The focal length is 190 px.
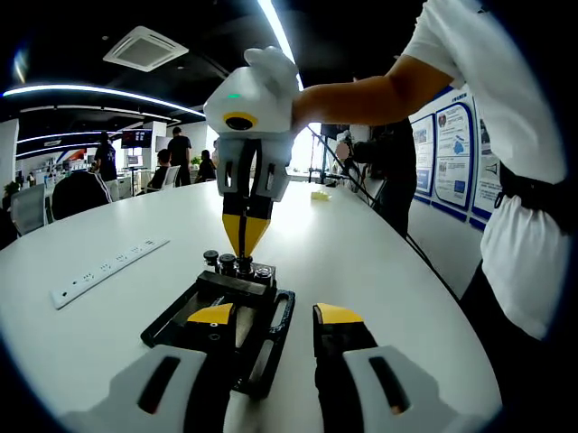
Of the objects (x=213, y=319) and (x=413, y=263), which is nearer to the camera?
(x=213, y=319)

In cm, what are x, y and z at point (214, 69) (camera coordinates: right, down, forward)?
(-126.5, -282.7, 258.2)

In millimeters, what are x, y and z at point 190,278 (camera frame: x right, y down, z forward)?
(-139, 90, 255)

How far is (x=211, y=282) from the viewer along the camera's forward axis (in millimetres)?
189

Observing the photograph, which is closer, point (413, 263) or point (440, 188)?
point (413, 263)

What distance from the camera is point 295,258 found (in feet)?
1.15

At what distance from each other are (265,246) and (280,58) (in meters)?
0.34

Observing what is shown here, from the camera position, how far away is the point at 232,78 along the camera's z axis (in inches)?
4.70

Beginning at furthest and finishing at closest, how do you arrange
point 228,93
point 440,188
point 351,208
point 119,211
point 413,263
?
point 440,188 → point 351,208 → point 119,211 → point 413,263 → point 228,93

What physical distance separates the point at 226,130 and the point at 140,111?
20.356 ft

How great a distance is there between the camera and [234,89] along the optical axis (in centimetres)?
11.8

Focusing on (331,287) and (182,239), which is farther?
(182,239)

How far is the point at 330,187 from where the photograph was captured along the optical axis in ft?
5.38

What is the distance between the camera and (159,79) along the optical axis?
2.52 m

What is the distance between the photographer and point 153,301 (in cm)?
18.8

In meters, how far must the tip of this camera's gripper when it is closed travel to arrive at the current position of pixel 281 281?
0.16

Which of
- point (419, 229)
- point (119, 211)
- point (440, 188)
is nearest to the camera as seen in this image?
point (119, 211)

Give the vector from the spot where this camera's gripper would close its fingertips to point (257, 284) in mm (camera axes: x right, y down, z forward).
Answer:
(-29, 13, 80)

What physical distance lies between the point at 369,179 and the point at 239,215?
1.08 metres

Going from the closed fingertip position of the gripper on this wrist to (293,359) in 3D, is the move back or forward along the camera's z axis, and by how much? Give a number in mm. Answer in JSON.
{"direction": "forward", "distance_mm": 29}

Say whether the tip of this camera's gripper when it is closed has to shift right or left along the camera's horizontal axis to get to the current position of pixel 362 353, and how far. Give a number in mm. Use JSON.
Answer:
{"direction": "right", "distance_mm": 28}

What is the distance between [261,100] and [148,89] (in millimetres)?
4930

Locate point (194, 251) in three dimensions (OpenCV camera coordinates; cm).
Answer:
(-17.0, 6.4, 34.0)

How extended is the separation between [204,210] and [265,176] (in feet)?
1.64

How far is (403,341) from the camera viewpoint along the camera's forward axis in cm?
15.0

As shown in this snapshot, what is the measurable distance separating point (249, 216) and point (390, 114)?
257 millimetres

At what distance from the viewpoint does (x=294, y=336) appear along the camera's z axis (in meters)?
0.17
